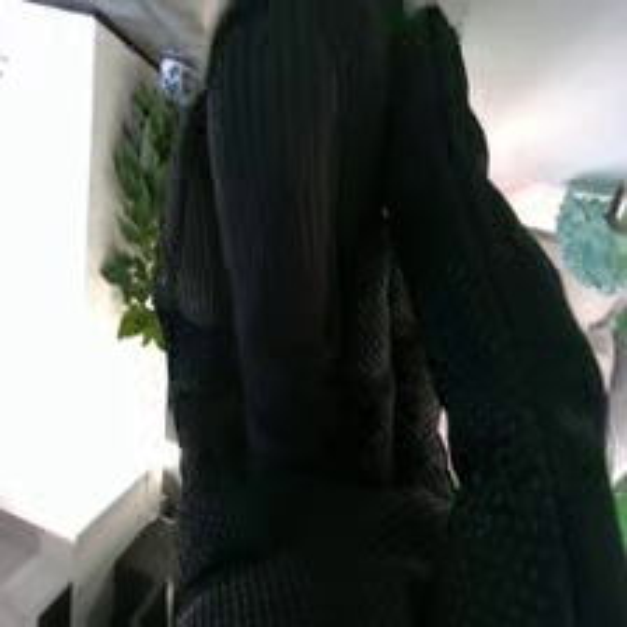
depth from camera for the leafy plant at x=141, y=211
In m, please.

2.37 m

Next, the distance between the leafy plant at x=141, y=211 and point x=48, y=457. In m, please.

1.18 m

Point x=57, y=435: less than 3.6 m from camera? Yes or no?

yes

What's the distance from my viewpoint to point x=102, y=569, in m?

2.43 m

